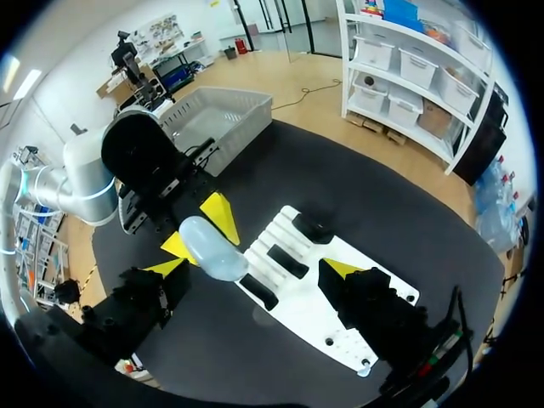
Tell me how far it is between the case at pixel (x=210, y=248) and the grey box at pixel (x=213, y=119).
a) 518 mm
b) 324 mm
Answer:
a)
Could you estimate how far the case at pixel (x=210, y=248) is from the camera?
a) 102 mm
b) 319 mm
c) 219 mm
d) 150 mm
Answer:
a)
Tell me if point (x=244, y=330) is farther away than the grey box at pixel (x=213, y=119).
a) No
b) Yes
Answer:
a)
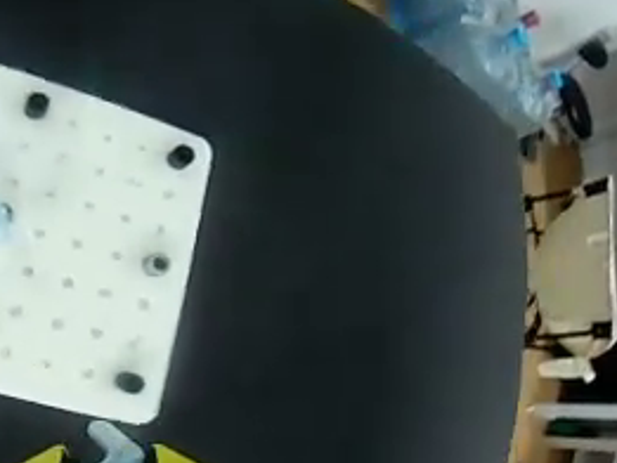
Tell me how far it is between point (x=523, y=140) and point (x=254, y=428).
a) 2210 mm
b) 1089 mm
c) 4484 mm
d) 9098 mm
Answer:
a)
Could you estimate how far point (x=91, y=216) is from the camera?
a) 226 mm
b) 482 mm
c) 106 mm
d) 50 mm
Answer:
a)
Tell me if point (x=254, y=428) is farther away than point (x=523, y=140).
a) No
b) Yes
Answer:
a)
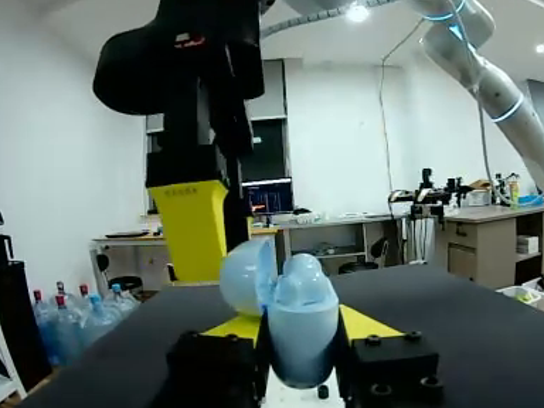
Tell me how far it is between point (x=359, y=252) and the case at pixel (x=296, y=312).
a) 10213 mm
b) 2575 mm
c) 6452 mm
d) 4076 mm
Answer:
b)
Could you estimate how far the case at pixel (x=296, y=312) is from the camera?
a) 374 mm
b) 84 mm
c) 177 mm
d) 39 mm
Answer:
b)
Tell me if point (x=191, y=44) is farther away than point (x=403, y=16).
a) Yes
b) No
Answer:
b)
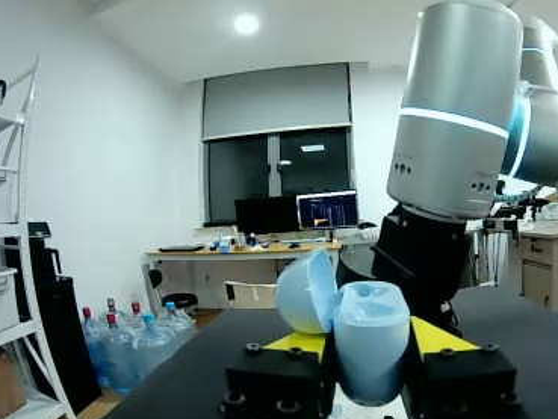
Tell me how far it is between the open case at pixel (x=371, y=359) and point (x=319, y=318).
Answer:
21 mm.
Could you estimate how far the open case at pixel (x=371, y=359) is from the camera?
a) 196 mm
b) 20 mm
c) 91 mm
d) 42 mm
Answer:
c)
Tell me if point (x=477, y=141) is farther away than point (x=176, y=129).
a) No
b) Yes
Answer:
a)
